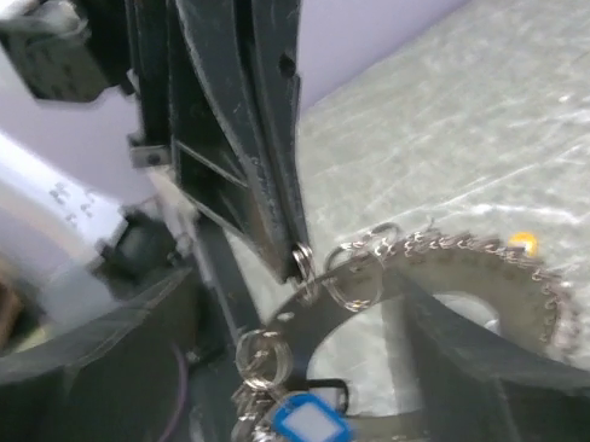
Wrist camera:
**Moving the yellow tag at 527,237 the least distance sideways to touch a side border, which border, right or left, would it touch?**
right

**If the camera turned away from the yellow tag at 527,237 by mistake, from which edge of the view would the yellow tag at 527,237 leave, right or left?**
right

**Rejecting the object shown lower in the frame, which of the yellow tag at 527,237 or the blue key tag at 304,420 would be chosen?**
the yellow tag

